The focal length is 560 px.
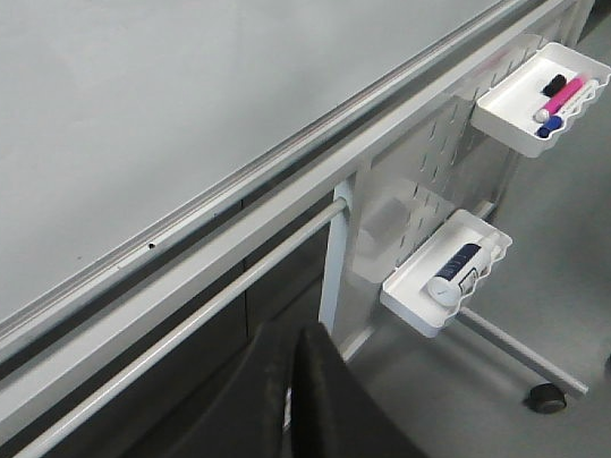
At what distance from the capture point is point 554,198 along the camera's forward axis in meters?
1.536

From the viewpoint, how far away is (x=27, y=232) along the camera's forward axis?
222 millimetres

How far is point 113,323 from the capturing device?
0.286 metres

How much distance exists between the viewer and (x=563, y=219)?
1.493m

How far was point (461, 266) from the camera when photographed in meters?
0.708

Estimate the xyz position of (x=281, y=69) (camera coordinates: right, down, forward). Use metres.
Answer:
(-0.013, -0.086, 0.298)

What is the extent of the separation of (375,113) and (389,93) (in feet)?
0.059

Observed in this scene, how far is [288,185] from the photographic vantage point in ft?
1.231

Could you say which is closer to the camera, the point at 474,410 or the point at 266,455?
the point at 266,455

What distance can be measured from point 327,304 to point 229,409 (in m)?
0.501

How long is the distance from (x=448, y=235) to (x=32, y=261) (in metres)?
0.620

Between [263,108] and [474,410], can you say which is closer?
[263,108]

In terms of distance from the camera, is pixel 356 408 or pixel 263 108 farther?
pixel 263 108

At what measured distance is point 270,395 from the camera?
85 millimetres

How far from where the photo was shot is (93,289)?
0.264 metres

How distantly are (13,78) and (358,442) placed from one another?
0.557 feet

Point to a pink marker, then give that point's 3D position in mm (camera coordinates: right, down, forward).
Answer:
[565, 96], at (294, -150, 640)

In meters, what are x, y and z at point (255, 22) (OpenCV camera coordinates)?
(-0.024, -0.098, 0.262)
